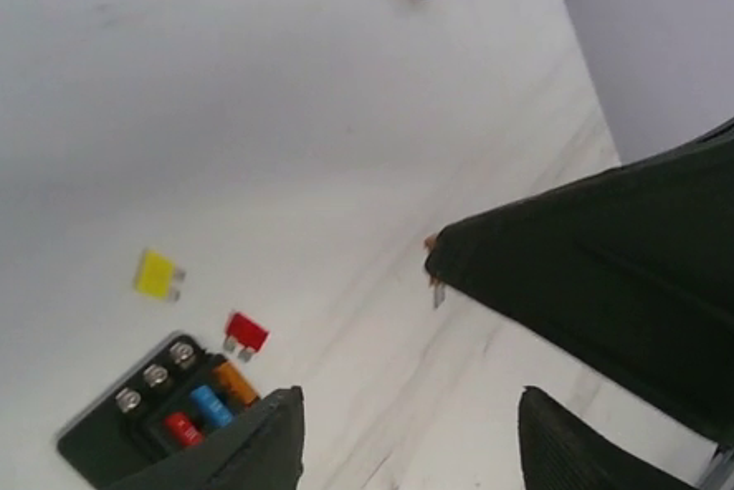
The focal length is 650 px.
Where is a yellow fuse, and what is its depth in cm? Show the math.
Position in the image: (157, 278)
Opposite edges: (138, 268), (179, 282)
Apparent span = √((179 − 138)² + (282 − 268)²) = 43 px
True span ≈ 1.8 cm
Depth = focal length × true span ÷ apparent span = 650 × 1.8 ÷ 43 = 27.2 cm
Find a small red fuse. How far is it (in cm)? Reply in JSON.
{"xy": [247, 336], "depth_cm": 30.4}
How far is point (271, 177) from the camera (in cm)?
33.8
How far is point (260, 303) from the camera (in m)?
0.315
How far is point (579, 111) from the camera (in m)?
0.603
